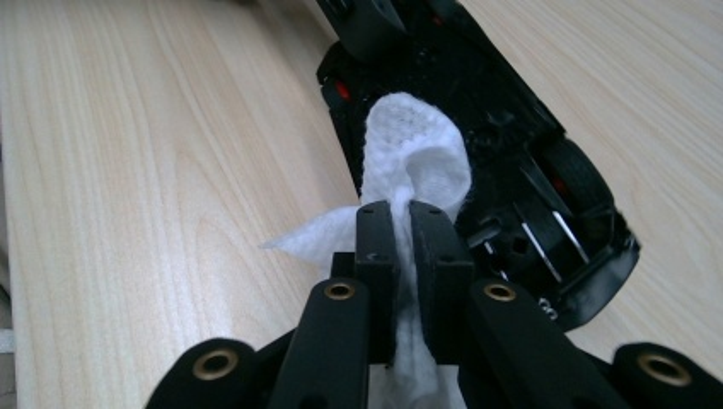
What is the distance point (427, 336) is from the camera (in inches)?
2.96

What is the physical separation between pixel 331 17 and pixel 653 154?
16.8cm

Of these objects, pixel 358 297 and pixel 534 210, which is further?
pixel 534 210

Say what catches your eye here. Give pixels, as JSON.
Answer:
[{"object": "white wipe", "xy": [418, 161]}]

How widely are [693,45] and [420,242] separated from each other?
0.270 metres

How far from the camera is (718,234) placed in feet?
0.521

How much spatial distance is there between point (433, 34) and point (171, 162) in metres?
0.123

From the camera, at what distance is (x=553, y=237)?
9.7 cm

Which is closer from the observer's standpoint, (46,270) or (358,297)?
(358,297)

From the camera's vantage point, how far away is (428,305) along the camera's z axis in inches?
2.88

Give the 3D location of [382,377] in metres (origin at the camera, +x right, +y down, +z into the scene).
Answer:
(0.005, 0.037, 0.079)

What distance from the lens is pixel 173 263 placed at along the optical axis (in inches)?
5.51

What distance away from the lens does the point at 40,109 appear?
0.176 metres

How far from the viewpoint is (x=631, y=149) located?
0.599ft

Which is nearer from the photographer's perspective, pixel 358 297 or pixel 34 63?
pixel 358 297

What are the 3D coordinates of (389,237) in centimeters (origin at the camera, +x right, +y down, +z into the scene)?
(0.6, 0.7, 7.9)

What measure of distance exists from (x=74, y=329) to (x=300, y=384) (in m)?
0.120

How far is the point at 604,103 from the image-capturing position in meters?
0.199
